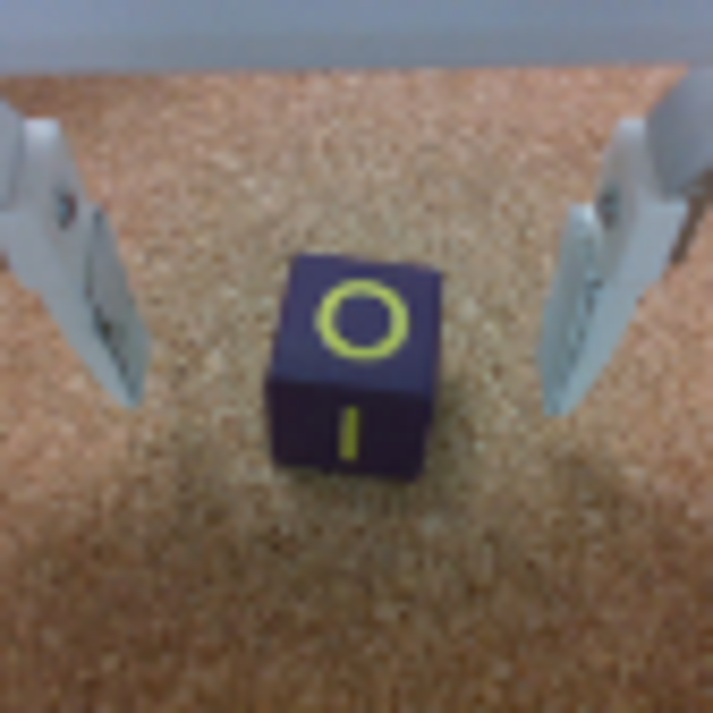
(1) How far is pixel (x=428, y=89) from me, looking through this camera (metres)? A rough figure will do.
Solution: Roughly 0.29 metres from the viewpoint.
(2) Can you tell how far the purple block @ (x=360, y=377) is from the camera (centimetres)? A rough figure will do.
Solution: The camera is 18 centimetres from the purple block @ (x=360, y=377).
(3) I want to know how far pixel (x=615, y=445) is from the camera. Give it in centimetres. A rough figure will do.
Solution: 21 centimetres, roughly.
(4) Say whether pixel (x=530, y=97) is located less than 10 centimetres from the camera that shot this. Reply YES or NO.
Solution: NO
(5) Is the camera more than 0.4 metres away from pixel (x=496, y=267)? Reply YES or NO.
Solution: NO
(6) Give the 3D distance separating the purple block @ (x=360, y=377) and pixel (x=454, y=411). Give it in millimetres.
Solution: Straight line: 45 millimetres.
